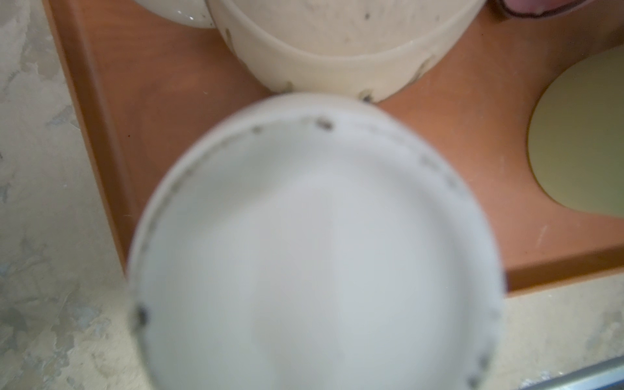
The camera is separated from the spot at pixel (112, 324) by 5.8 inches.
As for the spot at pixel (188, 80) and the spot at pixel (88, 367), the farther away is the spot at pixel (88, 367).
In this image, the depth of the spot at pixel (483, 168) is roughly 5.0 inches.
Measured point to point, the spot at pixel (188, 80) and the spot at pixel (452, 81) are 6.0 inches apart.
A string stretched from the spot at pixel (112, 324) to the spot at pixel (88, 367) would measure 1.4 inches.
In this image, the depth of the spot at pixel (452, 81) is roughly 4.9 inches.
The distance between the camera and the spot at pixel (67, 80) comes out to 4.7 inches.
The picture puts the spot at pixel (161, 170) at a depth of 5.2 inches.
